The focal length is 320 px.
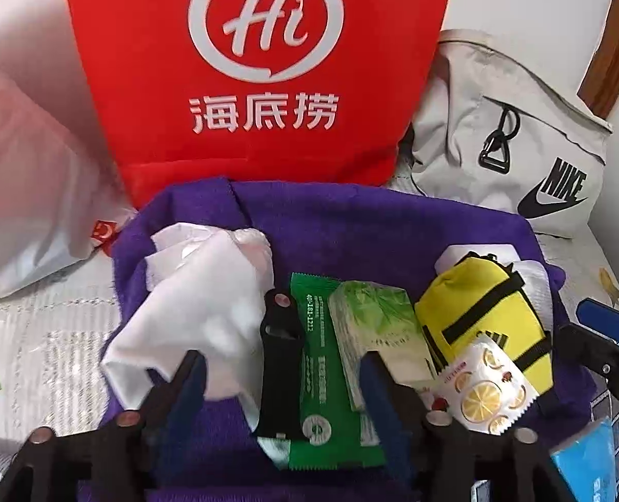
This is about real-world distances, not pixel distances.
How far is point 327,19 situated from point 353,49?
0.03m

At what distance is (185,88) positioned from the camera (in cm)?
16.4

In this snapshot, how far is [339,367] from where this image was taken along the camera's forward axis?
0.567ft

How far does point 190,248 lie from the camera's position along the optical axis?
0.602ft

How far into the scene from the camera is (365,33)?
6.10 inches

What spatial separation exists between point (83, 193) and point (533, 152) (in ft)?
1.28

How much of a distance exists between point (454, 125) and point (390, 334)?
19.6 cm

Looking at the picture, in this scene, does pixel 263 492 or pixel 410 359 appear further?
pixel 410 359

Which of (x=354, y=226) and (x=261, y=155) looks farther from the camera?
(x=354, y=226)

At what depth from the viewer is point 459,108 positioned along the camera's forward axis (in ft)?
0.78

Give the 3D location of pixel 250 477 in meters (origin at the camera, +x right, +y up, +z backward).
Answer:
(-0.027, -0.109, -0.121)

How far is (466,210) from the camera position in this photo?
254mm

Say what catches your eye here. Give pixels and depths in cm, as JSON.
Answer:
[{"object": "purple towel", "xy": [370, 222], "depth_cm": 25.0}]

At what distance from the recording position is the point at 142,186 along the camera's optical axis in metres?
0.22

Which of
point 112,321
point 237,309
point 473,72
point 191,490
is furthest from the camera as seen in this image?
point 473,72

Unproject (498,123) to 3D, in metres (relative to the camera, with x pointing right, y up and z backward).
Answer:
(0.172, 0.118, -0.232)

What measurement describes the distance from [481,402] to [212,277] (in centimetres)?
17.6

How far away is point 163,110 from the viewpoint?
0.17 m
